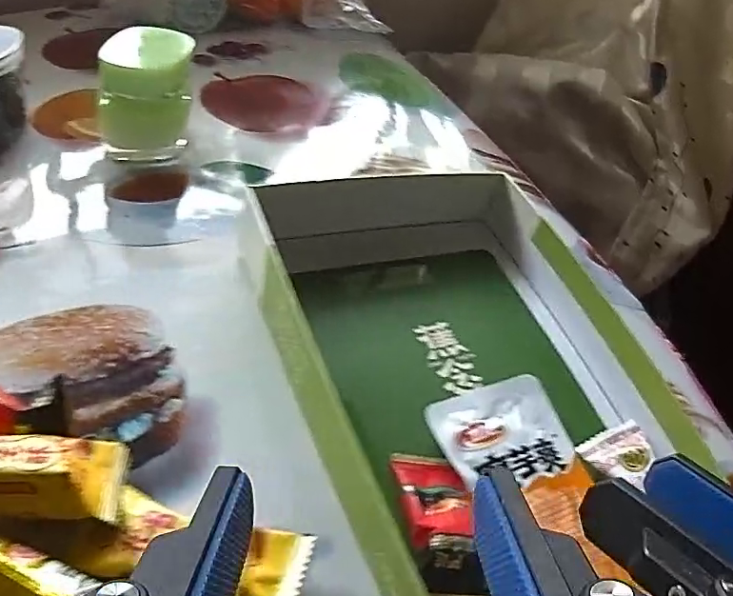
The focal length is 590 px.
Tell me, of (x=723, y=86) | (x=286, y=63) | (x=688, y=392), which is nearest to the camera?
(x=688, y=392)

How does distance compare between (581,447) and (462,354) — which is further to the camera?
(462,354)

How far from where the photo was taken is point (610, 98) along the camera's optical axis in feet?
1.977

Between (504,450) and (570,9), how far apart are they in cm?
64.6

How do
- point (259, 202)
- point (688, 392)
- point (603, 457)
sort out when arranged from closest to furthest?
point (603, 457), point (259, 202), point (688, 392)

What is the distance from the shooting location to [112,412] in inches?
8.07

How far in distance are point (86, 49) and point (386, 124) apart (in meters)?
0.244

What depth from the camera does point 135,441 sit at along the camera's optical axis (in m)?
0.200

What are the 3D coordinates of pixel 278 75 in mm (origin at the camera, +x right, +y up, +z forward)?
(-65, 167, 414)

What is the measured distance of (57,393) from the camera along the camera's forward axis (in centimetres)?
18.2

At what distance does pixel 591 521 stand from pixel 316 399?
0.350ft

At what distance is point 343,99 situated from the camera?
0.408 m

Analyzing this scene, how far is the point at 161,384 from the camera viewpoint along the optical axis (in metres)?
0.220

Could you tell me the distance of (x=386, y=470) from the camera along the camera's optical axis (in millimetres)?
215

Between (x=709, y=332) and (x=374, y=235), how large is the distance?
0.760m

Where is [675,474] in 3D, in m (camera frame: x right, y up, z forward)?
(0.093, -0.051, 0.152)

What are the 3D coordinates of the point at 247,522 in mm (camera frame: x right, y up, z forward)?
(-24, -44, 108)

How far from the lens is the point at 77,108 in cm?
33.6

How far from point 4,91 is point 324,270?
219 millimetres

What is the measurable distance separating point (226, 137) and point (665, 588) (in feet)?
1.071

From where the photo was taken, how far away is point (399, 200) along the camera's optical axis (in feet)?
0.972

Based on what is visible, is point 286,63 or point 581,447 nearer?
point 581,447
